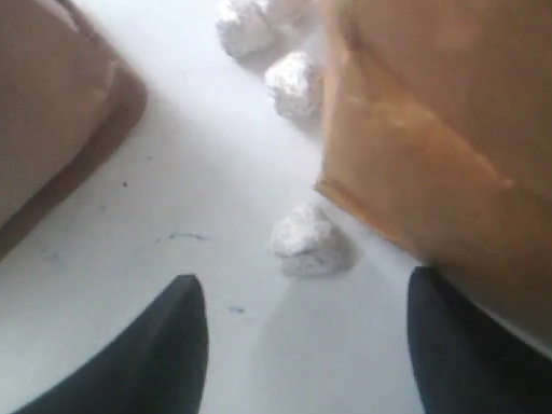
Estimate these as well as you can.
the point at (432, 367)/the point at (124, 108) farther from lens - the point at (124, 108)
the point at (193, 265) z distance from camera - 152 mm
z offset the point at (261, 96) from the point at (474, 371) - 74 mm
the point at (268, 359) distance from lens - 144 mm
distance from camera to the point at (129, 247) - 156 mm
